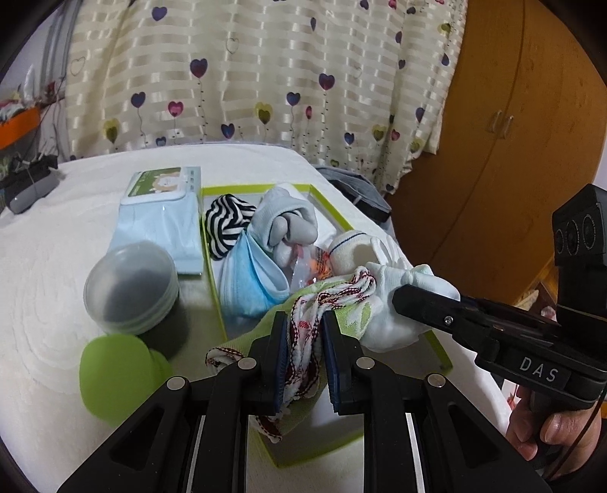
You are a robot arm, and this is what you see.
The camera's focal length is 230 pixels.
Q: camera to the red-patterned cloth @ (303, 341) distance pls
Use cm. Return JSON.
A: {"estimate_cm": 10.6}
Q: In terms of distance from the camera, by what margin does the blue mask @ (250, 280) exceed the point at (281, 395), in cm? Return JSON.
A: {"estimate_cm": 9.8}
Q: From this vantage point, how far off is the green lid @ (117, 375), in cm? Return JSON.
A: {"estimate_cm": 7.5}
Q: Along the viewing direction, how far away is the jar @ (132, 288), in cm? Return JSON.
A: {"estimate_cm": 11.6}
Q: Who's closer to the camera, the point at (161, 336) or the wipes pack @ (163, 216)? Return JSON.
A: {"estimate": "point at (161, 336)"}
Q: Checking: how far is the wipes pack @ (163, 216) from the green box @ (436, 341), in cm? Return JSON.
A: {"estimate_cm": 24.7}
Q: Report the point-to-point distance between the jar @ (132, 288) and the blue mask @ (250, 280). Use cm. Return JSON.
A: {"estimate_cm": 8.6}
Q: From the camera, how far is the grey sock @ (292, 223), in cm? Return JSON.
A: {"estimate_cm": 19.3}
